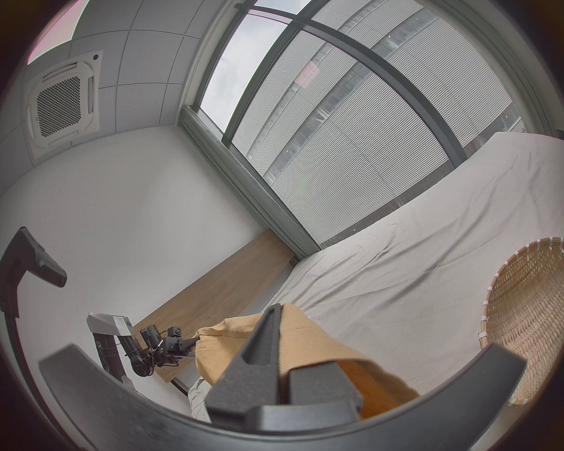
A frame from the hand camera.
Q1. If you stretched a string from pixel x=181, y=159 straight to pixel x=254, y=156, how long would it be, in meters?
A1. 0.86 m.

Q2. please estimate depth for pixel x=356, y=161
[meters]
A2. 1.03 m.

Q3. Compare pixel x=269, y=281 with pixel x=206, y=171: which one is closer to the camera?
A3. Pixel x=269, y=281.

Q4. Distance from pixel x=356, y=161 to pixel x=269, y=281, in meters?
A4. 1.20 m.

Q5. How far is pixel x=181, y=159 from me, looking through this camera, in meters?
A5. 1.48 m.

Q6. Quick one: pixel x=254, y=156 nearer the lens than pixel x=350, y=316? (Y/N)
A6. N.

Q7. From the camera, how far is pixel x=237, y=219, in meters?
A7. 1.54 m.

